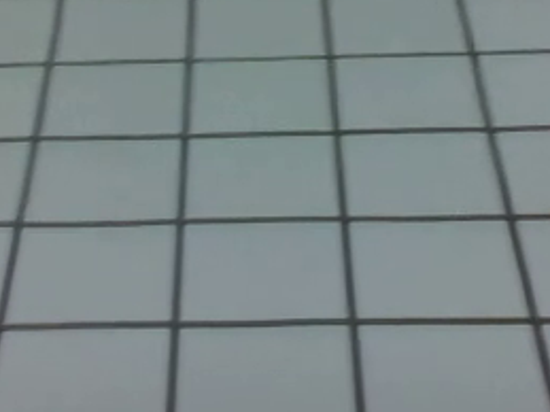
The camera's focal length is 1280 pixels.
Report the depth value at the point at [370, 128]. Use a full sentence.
The picture puts the point at [370, 128] at a depth of 13.9 inches.

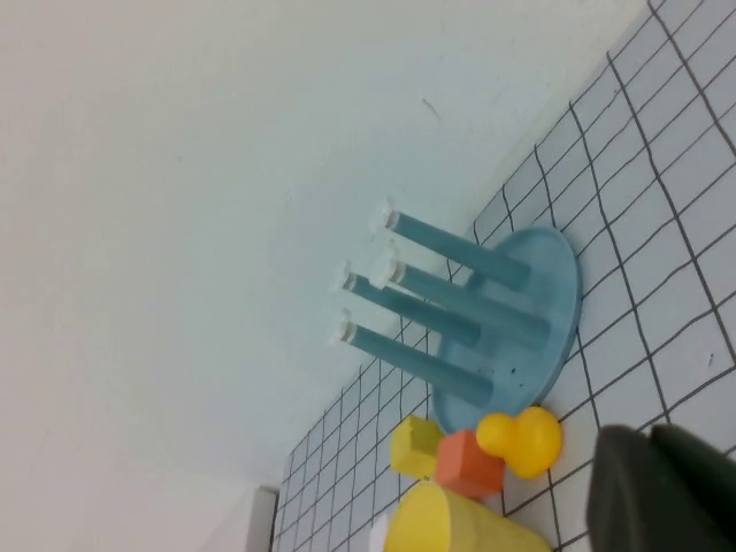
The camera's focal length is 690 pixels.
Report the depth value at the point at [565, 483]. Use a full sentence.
The picture puts the point at [565, 483] at a depth of 14.5 inches.

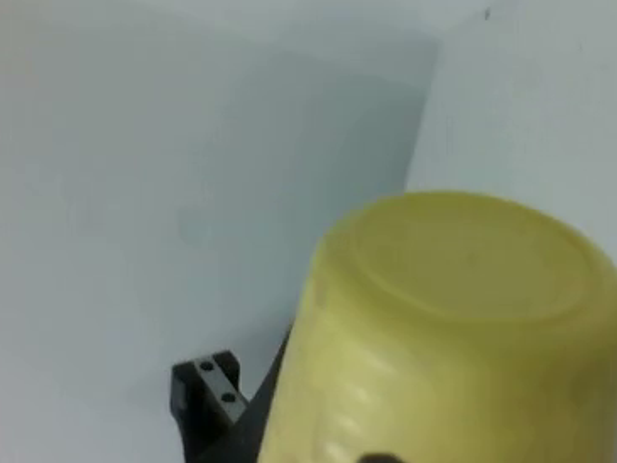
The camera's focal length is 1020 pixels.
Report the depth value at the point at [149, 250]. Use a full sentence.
The picture puts the point at [149, 250] at a depth of 49.0 inches.

